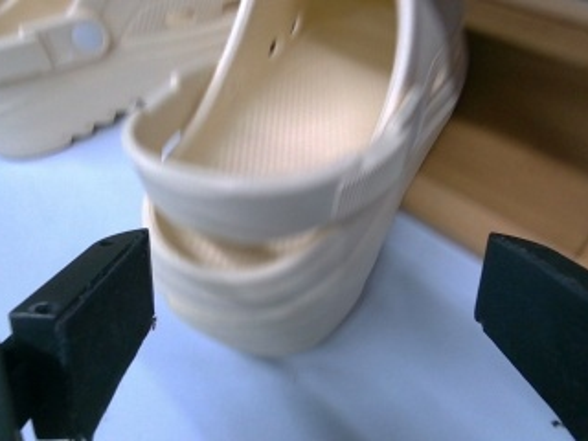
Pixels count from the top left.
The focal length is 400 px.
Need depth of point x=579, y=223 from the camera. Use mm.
Somewhere near 187 mm.
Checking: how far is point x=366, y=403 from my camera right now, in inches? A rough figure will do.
Somewhere near 6 in.
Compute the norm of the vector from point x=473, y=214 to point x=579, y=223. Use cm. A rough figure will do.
approx 5 cm
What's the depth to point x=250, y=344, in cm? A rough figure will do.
15 cm or so.
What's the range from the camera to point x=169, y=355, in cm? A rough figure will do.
17 cm from the camera.
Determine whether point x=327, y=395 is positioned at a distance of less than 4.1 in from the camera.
No
